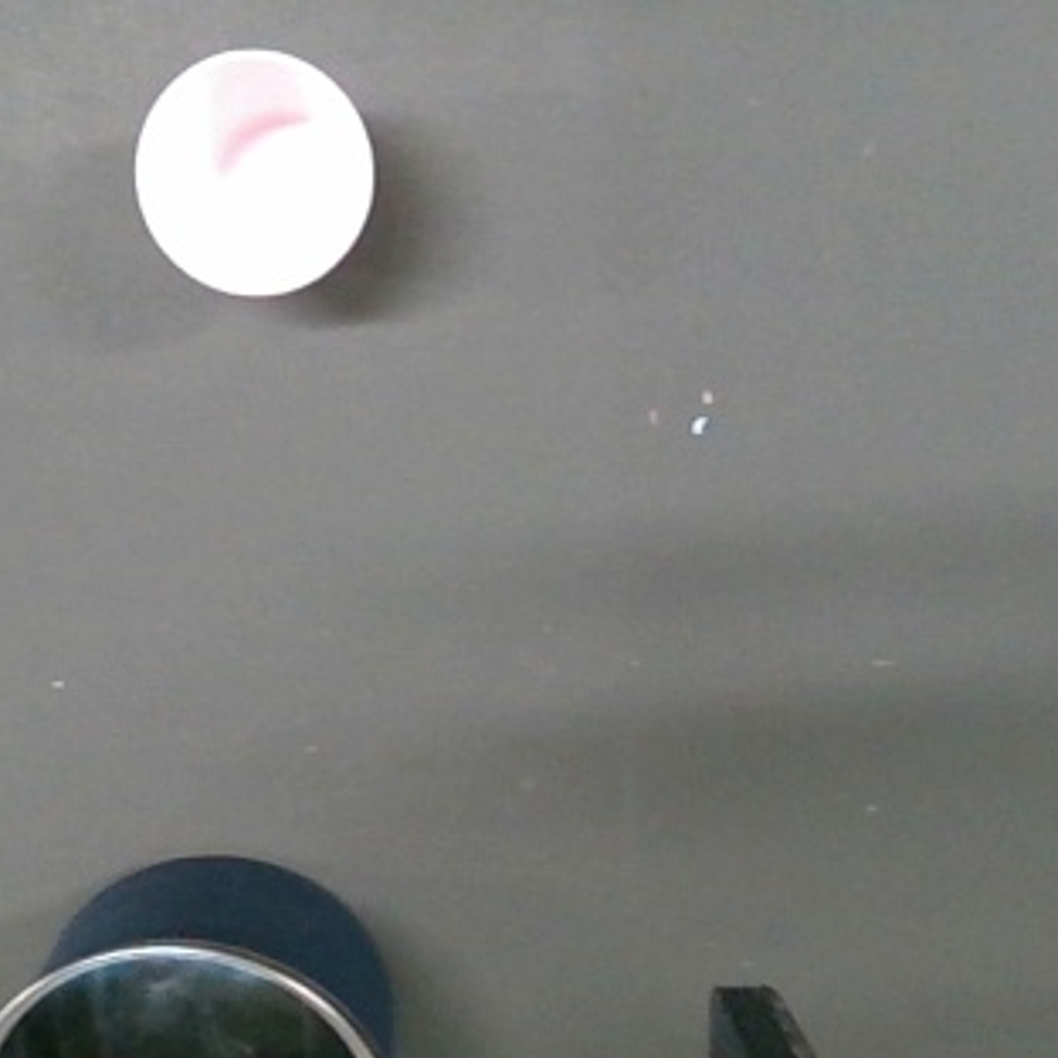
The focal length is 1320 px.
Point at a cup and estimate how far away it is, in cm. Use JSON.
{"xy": [252, 181], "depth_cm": 48.1}
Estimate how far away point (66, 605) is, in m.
0.54
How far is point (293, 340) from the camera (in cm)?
51.5
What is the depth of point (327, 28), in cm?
48.5
